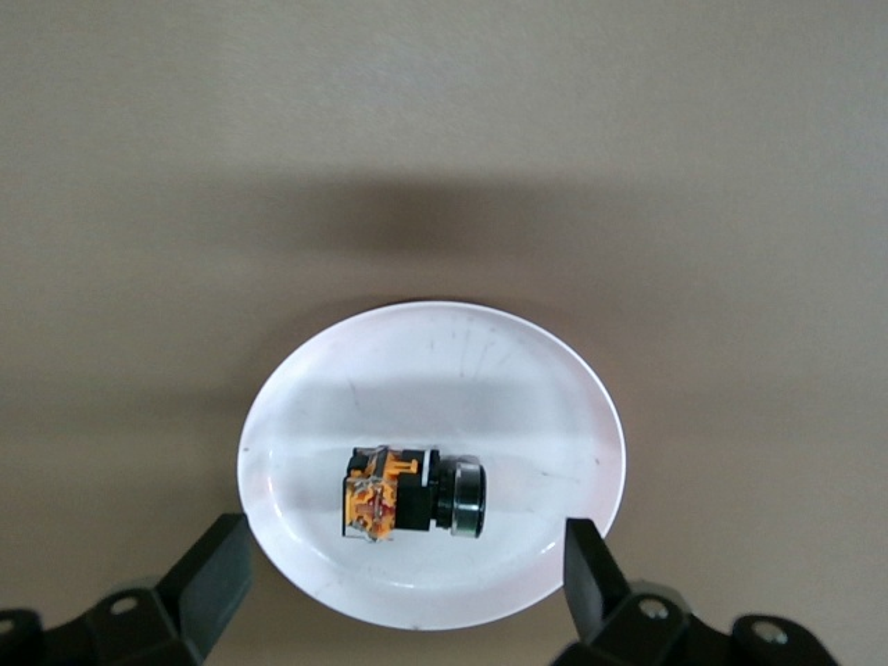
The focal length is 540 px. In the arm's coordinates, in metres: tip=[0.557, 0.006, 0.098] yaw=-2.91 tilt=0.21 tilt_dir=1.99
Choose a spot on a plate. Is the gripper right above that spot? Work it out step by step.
Plate: at (454, 378)
Where the gripper would land: (414, 393)
Gap right in the picture ≈ 0.019 m
Gap up in the picture ≈ 0.008 m
Picture right, in the arm's axes = (cos(yaw), sin(yaw)) = (cos(-2.91), sin(-2.91)) = (-0.973, -0.230)
Picture up, in the arm's axes = (-sin(yaw), cos(yaw)) = (0.230, -0.973)
Move = gap right × picture right + gap up × picture up = 0.019 × (-0.973, -0.230) + 0.008 × (0.230, -0.973) = (-0.017, -0.012) m
New position = tip + move = (0.557, 0.006) + (-0.017, -0.012) = (0.540, -0.006) m
Length of the move = √((-0.017)² + (-0.012)²) = 0.021 m
Lined up (within 0.02 m)? 0.021 ≥ 0.02, so no
